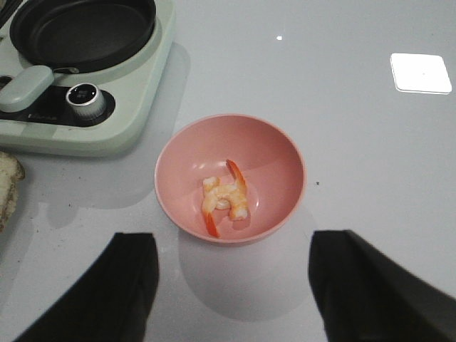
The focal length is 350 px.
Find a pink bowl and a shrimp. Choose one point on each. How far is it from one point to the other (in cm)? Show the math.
Pink bowl: at (195, 154), depth ≈ 35.6 cm
Shrimp: at (221, 196), depth ≈ 34.3 cm
Gap across the image ≈ 4.9 cm
Depth gap = 35.6 − 34.3 = 1.3 cm
Straight-line distance = √(gap across the image² + depth gap²) = √(4.9² + 1.3²) = 5.1 cm
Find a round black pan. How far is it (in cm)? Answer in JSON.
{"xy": [89, 35], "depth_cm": 42.7}
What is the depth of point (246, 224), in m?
0.338
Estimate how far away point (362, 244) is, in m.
0.103
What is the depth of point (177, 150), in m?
0.339
